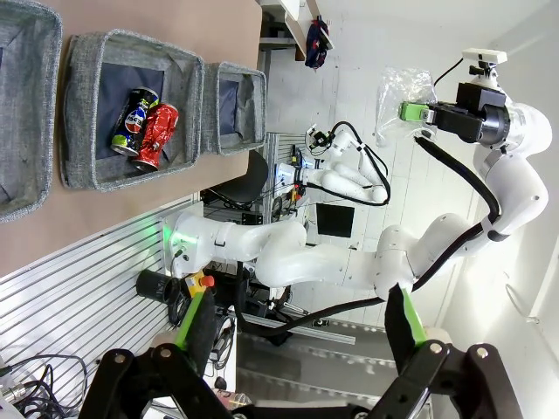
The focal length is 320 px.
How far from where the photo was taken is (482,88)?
14.06 inches

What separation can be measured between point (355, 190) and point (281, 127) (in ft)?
5.59

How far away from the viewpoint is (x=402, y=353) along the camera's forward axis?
10.6cm

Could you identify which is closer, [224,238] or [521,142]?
[521,142]

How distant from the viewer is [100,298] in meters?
0.66

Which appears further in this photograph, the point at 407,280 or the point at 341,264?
the point at 341,264

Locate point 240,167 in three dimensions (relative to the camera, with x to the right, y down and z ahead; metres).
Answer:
(-0.141, -0.156, 1.046)

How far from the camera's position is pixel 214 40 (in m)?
0.71

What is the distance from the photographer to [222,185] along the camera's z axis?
1.57 metres

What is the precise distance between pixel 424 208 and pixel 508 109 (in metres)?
3.19

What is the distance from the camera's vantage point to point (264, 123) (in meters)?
0.94

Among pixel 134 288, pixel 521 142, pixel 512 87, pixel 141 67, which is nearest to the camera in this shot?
pixel 521 142

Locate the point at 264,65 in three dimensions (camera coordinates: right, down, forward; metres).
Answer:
(-0.215, -1.703, 3.373)

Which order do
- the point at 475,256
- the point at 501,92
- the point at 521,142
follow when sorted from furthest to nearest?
the point at 475,256 > the point at 521,142 > the point at 501,92

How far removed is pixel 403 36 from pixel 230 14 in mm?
2968

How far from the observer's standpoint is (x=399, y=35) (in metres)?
2.93

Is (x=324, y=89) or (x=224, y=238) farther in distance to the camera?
(x=324, y=89)

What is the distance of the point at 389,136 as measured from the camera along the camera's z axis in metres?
0.39

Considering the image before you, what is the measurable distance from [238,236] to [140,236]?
0.28 meters

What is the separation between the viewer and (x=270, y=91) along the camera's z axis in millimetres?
3476

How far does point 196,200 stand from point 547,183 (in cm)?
224.6

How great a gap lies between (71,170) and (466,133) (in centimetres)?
53.2

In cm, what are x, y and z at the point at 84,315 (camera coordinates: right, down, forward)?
(-46.1, 23.6, 60.6)
